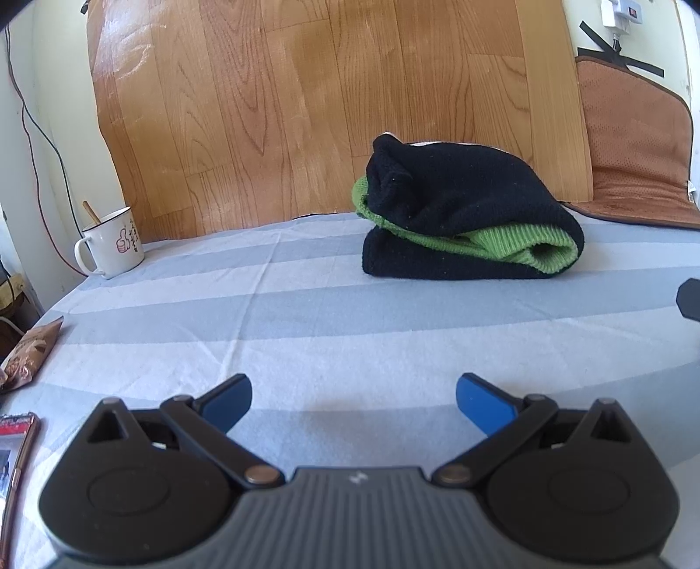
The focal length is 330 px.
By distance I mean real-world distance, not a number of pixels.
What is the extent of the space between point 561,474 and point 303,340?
17.1 cm

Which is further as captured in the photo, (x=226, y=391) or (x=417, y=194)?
(x=417, y=194)

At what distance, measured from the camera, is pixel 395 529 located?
45 mm

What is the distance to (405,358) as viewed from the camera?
178 mm

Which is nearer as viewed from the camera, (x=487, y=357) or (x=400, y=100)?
(x=487, y=357)

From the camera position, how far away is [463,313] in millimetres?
204

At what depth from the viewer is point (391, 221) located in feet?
0.758

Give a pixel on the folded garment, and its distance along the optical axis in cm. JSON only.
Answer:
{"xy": [464, 218], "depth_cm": 22.0}

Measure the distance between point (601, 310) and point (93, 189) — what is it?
722mm

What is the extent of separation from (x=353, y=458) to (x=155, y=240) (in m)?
0.519

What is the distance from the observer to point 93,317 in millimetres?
275

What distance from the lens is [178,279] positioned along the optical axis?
0.317 meters

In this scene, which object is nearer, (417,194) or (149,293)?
(417,194)

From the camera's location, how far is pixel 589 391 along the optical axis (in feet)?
0.434

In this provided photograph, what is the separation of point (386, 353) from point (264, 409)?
0.245ft

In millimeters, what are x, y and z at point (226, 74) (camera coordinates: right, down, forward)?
(-179, -309, 339)

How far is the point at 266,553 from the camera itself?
38 millimetres

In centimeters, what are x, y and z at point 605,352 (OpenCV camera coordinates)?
(14.7, 3.1, 15.0)
